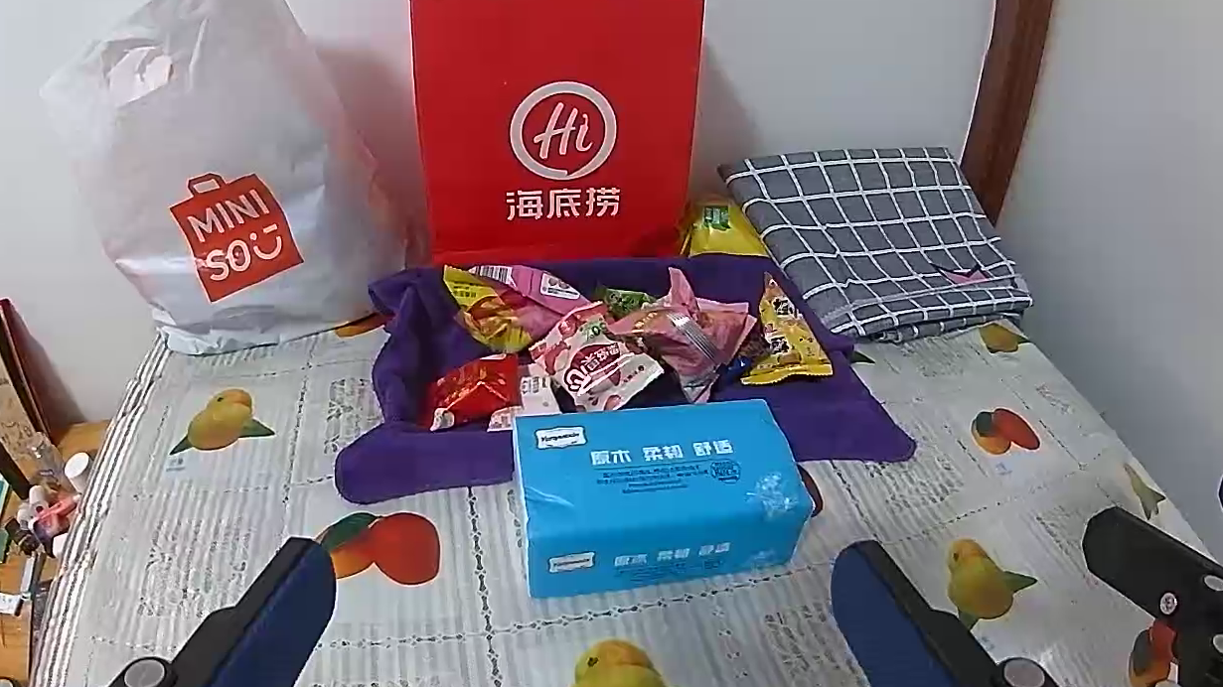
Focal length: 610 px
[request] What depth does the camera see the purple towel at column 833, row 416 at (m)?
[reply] 0.388m.
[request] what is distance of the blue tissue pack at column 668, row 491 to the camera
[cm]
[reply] 30.4cm.
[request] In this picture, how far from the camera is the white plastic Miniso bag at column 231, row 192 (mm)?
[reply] 382mm.
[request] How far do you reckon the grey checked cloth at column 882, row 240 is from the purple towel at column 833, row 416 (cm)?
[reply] 29.1cm.
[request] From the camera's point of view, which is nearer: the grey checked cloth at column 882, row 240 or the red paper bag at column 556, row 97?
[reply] The red paper bag.
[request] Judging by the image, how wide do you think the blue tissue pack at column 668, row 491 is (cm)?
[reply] 9.7cm.
